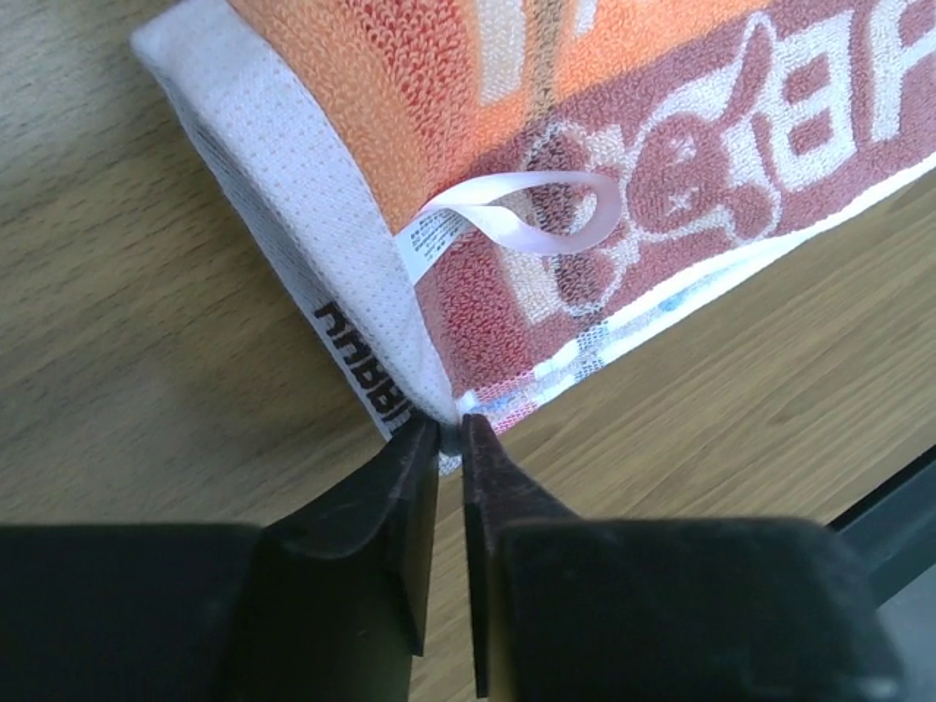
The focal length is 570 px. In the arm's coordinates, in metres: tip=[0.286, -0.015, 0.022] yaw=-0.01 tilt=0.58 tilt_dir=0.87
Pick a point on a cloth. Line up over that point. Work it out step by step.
Cloth: at (749, 123)
Where the gripper would land: (449, 421)
Error right in the picture ≈ 0.084 m
Error up in the picture ≈ 0.071 m
Picture right, in the arm's axes = (cos(yaw), sin(yaw)) = (cos(-0.01), sin(-0.01)) = (1.000, -0.010)
Picture up, in the arm's axes = (-sin(yaw), cos(yaw)) = (0.010, 1.000)
Move = error right × picture right + error up × picture up = 0.084 × (1.000, -0.010) + 0.071 × (0.010, 1.000) = (0.085, 0.070) m
Goal = tip + move = (0.286, -0.015) + (0.085, 0.070) = (0.371, 0.055) m
Length of the move = √(0.085² + 0.070²) = 0.110 m
Already lined up (within 0.02 m)? 0.110 ≥ 0.02, so no
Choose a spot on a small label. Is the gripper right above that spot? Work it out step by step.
Small label: at (433, 233)
Where the gripper would land: (449, 421)
Error right in the picture ≈ -0.005 m
Error up in the picture ≈ 0.051 m
Picture right, in the arm's axes = (cos(yaw), sin(yaw)) = (cos(-0.01), sin(-0.01)) = (1.000, -0.010)
Picture up, in the arm's axes = (-sin(yaw), cos(yaw)) = (0.010, 1.000)
Move = error right × picture right + error up × picture up = -0.005 × (1.000, -0.010) + 0.051 × (0.010, 1.000) = (-0.004, 0.051) m
Goal = tip + move = (0.286, -0.015) + (-0.004, 0.051) = (0.282, 0.036) m
Length of the move = √((-0.004)² + 0.051²) = 0.051 m
Lined up (within 0.02 m)? 0.051 ≥ 0.02, so no
